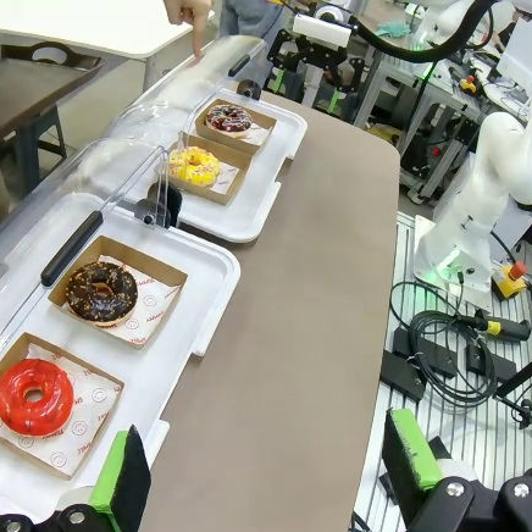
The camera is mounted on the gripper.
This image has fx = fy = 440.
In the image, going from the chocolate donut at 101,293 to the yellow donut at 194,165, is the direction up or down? Up.
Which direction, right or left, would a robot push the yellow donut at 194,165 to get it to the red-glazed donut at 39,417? Left.
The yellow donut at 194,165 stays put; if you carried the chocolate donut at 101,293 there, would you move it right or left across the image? Right.
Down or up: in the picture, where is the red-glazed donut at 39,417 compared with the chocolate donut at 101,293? Down.
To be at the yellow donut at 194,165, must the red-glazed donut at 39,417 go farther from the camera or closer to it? Farther.
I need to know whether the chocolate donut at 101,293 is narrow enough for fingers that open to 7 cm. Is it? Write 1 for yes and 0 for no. 0
